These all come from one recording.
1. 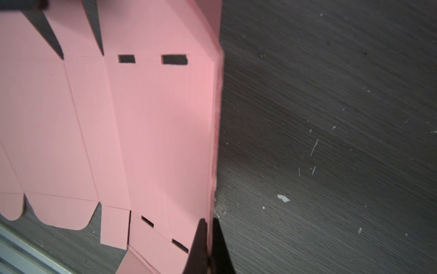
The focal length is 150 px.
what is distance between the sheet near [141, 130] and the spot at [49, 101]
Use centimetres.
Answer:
10.3 cm
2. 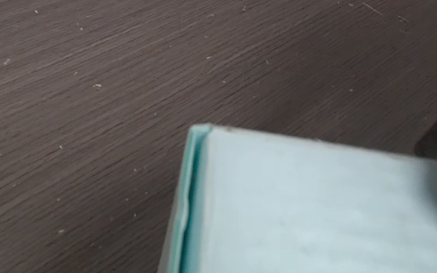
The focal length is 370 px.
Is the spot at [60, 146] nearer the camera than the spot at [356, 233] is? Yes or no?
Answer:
no
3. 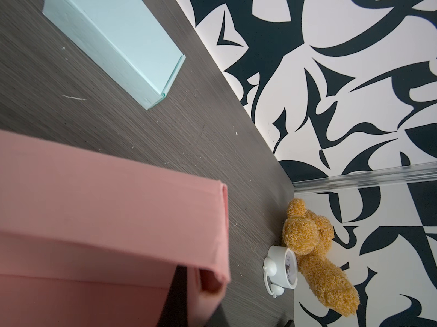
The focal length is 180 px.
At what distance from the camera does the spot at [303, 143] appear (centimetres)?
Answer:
66.4 cm
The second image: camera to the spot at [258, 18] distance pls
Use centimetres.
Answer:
25.5 cm
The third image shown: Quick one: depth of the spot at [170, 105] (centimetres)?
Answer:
31.1 cm
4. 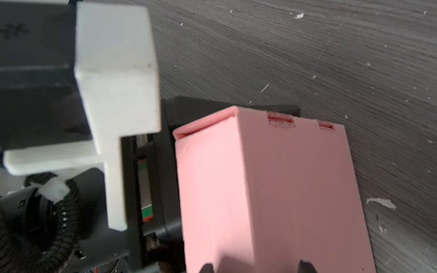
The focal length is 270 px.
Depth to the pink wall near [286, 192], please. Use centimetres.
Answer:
10.4 cm
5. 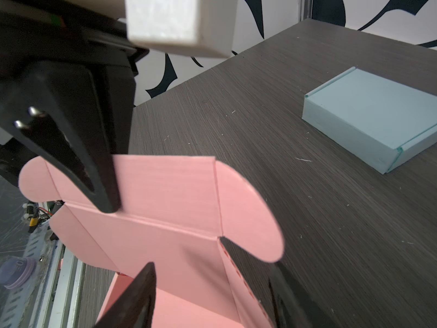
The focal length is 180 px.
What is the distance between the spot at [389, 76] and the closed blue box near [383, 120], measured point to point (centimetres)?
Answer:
17.1 cm
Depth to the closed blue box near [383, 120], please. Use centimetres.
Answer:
24.3 cm
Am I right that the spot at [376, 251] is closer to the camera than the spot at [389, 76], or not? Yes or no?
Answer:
yes
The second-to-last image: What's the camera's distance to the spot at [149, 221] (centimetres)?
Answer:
12.9 cm
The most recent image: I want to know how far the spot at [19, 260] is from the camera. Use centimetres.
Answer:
28.6 cm
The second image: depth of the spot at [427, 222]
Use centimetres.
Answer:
6.9 cm
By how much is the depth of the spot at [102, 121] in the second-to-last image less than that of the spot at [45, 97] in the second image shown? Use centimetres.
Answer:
10.4 cm
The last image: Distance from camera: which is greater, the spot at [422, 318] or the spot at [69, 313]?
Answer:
the spot at [69, 313]
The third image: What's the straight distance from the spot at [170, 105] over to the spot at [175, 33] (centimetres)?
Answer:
16.1 cm
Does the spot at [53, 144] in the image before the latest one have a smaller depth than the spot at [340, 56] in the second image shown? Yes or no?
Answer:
yes
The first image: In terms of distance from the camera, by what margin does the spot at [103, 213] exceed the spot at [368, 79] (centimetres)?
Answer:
4.1 cm
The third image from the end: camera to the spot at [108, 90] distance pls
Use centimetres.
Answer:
22.4 cm
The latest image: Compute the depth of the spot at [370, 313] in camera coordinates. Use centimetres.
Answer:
17.1 cm
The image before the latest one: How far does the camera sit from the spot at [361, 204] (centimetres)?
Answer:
15.2 cm
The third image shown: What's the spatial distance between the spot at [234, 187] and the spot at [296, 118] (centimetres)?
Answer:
32.1 cm
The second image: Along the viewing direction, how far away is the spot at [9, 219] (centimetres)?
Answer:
15.2 cm
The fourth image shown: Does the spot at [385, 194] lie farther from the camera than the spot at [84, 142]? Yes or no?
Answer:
yes
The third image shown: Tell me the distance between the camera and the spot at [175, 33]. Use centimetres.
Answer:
36.4 cm
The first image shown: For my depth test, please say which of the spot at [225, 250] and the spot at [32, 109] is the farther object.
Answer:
the spot at [32, 109]
